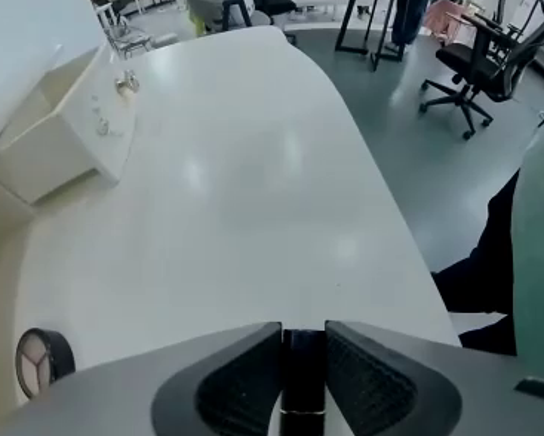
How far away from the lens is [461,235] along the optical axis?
3.044 feet

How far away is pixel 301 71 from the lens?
237 millimetres

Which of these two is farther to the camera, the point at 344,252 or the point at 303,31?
the point at 303,31

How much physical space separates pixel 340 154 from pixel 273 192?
0.066 metres

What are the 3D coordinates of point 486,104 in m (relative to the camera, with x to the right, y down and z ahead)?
(1.916, -1.049, 1.331)

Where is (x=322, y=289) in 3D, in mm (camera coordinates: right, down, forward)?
(31, 45, 134)

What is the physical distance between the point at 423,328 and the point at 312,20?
303.3 centimetres

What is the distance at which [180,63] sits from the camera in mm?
279

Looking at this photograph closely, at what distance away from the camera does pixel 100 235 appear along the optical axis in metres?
0.171

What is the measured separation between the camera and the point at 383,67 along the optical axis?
159.1cm

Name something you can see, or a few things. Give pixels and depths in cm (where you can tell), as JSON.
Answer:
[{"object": "white table", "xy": [237, 203], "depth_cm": 16.8}, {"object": "thin black tube", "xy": [303, 426]}]

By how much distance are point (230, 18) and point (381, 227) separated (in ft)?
4.882

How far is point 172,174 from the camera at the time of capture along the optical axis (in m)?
0.188

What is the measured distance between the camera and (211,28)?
112.0cm

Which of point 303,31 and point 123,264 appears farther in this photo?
point 303,31

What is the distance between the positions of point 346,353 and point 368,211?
10.1cm

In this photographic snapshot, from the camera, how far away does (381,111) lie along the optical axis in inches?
53.07

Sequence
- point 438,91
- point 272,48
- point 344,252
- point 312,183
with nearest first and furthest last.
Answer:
point 344,252, point 312,183, point 272,48, point 438,91
